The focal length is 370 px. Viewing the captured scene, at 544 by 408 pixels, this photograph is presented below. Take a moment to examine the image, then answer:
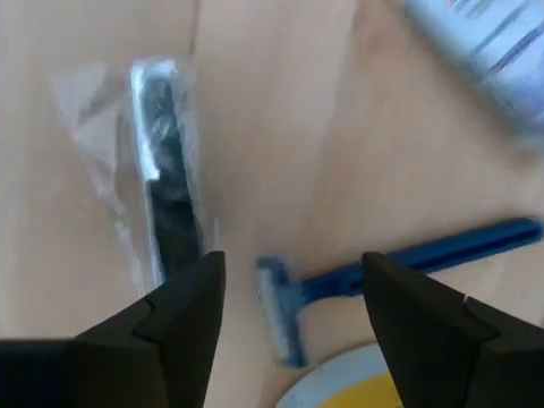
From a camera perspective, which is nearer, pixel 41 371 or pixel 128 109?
pixel 41 371

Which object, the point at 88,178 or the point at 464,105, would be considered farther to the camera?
the point at 464,105

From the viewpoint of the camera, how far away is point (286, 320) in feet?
0.422

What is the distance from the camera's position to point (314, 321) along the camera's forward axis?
0.143m

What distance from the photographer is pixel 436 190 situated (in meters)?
0.139

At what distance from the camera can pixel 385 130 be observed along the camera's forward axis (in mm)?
126

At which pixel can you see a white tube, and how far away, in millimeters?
(515,68), 114 millimeters

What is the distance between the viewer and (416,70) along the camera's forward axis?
4.83 inches

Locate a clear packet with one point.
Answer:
(163, 193)

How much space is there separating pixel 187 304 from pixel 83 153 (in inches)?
2.43

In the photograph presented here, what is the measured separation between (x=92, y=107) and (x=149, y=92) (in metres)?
0.016

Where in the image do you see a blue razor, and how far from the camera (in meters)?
(464, 246), 0.145 meters

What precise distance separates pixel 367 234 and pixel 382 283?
0.048 metres

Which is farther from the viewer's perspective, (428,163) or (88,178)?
(428,163)

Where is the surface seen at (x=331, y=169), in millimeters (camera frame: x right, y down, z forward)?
(20, -12, 126)

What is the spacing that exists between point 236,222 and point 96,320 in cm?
5.8

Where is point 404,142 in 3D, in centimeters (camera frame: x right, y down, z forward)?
(4.6, -2.2, 12.9)

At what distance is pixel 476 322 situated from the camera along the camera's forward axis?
64 mm

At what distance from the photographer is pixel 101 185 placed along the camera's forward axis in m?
0.110

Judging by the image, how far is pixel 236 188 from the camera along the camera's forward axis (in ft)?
0.394
